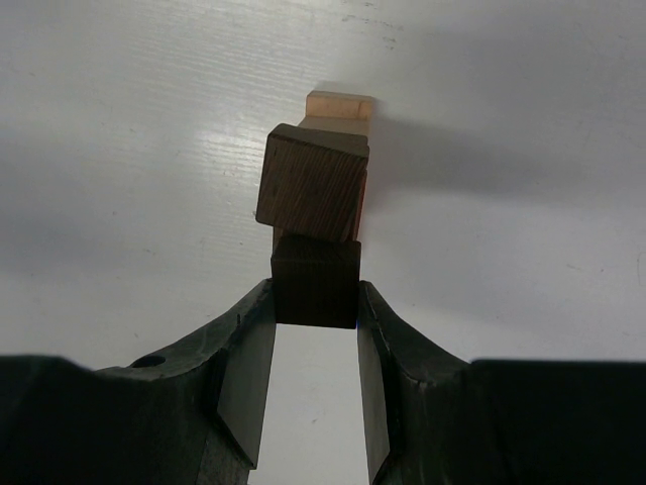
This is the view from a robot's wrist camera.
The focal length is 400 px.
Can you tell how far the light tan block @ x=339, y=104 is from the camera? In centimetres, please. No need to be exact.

I'd estimate 18 cm.

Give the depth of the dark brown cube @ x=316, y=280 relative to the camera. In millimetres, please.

135 mm.

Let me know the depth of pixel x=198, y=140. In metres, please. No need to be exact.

0.21 m or so.

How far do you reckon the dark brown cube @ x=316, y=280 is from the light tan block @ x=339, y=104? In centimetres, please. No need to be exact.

Close to 9 cm.

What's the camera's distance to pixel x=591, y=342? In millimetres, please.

Around 243 mm.

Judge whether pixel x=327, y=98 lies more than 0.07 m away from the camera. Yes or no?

Yes

